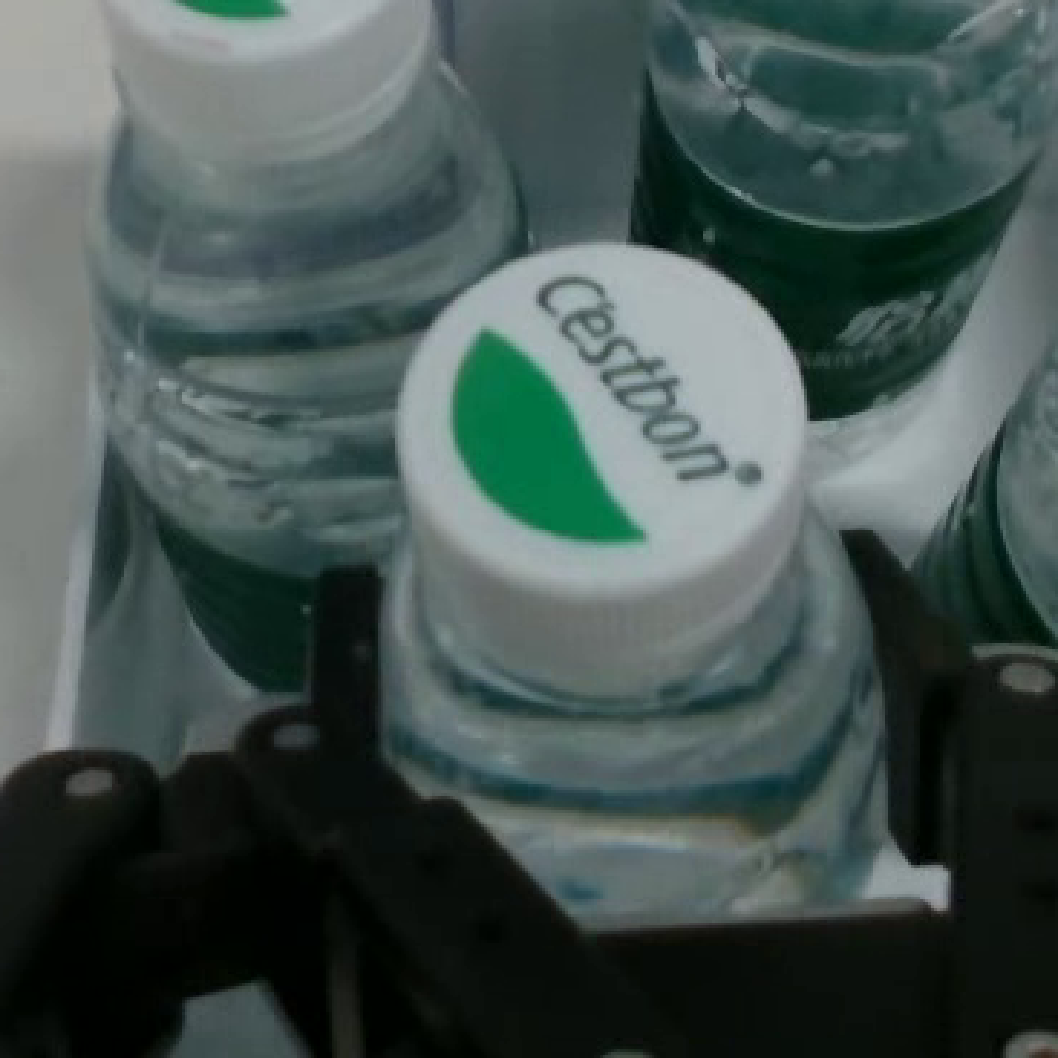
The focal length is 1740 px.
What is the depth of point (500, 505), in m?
0.14
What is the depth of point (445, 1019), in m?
0.10
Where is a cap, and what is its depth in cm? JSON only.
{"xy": [603, 402], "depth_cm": 14.4}
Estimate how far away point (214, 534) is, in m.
0.23
